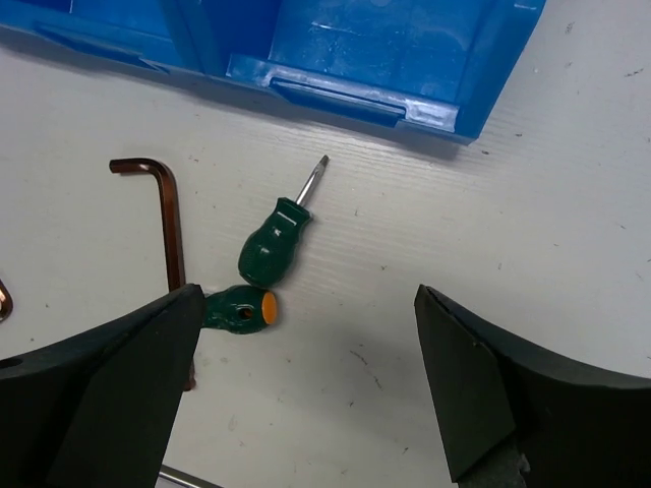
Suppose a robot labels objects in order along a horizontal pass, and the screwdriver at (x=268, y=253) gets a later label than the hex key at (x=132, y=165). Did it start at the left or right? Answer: Left
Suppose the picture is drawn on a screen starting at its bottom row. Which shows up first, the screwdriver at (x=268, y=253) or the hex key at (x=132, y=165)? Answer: The screwdriver
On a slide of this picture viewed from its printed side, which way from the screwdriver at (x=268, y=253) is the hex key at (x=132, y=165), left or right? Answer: Left
